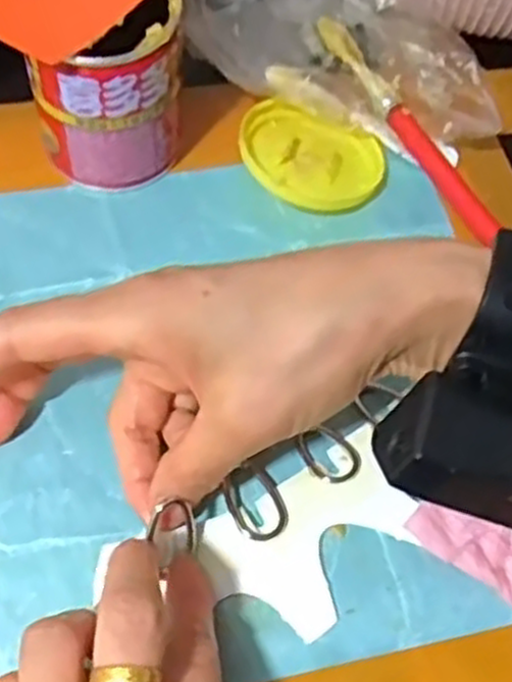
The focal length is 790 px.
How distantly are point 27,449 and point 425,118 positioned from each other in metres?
0.241

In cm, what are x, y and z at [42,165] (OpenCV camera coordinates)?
(-9.9, -7.9, 38.2)

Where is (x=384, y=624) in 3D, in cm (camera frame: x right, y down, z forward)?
(4.7, 10.3, 28.0)

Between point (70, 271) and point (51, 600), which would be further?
point (70, 271)

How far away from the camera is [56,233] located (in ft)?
1.197

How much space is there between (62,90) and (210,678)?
23.6 cm

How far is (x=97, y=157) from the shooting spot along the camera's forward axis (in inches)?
14.21

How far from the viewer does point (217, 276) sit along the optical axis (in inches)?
9.87

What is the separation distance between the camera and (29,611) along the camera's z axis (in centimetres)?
27.2

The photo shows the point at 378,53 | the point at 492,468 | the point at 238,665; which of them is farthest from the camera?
the point at 378,53

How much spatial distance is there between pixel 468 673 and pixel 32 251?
0.251 metres

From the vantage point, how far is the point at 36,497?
296 mm

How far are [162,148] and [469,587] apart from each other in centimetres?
22.9

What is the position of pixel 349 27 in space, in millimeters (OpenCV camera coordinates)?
(43, -145, 409)

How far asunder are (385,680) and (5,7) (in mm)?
290

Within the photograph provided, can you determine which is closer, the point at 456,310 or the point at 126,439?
the point at 456,310

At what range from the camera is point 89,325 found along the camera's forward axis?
0.822ft

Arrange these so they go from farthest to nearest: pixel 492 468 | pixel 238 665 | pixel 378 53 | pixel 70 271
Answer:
pixel 378 53 → pixel 70 271 → pixel 238 665 → pixel 492 468

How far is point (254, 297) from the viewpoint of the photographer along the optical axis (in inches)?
9.70

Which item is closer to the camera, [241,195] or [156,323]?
[156,323]

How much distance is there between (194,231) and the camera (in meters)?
0.371

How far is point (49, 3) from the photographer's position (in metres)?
0.331

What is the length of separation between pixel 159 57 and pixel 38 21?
0.048 m
